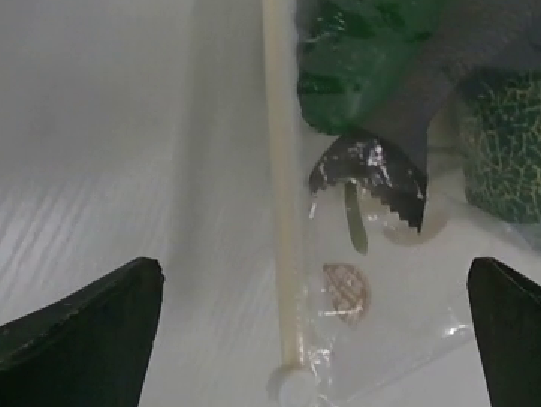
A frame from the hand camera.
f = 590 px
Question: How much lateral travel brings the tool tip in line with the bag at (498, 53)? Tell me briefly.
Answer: It comes to 7.0cm right.

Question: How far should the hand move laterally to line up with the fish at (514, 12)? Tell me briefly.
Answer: For the fish at (514, 12): 7.7cm right.

